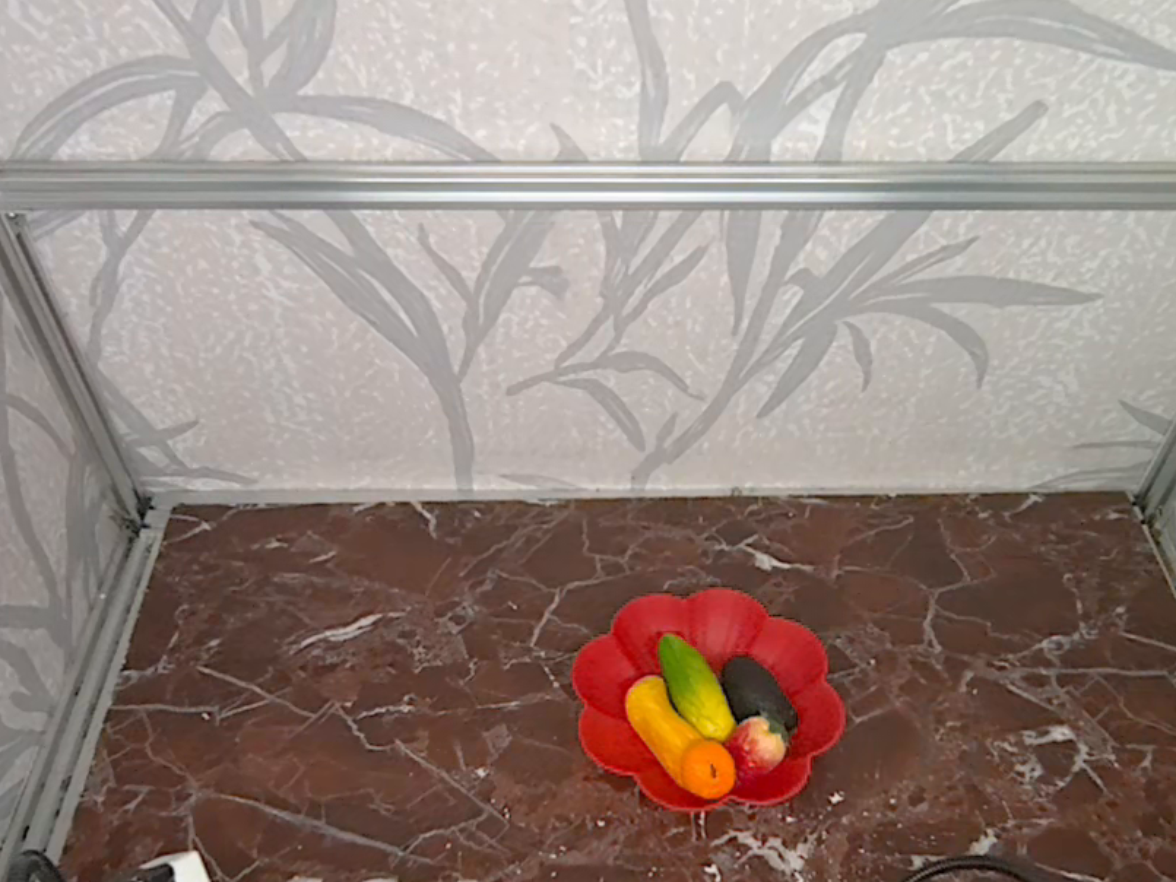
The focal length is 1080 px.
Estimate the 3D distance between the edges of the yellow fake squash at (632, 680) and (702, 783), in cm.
13.2
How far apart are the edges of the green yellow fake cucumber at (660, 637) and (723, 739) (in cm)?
11.7
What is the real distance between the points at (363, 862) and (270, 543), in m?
0.419
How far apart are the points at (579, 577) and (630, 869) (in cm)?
34.3
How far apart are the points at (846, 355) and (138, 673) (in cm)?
80.5
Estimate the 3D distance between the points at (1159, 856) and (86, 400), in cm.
113.9
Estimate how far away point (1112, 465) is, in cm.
125.7
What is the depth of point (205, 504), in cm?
124.6
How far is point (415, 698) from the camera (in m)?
1.071
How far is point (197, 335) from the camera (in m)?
1.103
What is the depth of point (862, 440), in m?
1.232
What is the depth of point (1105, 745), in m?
1.037
